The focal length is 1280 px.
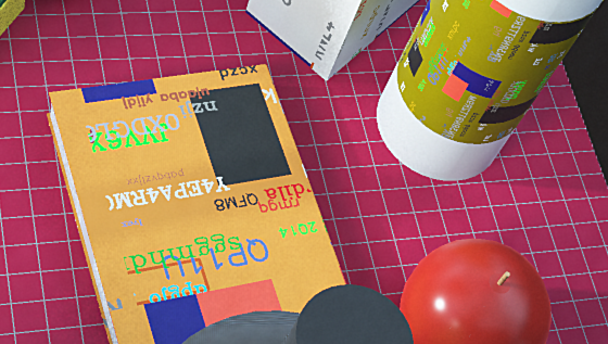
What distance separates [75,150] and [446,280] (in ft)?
0.656

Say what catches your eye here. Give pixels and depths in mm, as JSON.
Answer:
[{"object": "book", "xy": [188, 208], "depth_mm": 657}]

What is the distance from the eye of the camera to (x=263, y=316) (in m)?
0.381

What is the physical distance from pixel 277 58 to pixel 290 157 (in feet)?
0.273

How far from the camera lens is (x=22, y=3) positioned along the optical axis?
28.09 inches

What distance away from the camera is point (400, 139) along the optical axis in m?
0.718

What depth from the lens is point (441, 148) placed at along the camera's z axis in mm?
703

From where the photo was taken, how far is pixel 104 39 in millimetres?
725

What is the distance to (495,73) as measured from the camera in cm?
64.2

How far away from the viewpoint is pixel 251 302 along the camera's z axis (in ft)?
2.093

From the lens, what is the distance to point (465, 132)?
68.7cm

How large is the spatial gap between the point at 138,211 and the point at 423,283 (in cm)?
14.8

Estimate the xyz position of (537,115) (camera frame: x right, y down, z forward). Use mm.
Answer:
(141, -34, 770)

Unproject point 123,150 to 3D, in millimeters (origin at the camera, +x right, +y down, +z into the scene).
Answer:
(-93, -11, 666)

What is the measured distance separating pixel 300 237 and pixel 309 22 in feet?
0.432
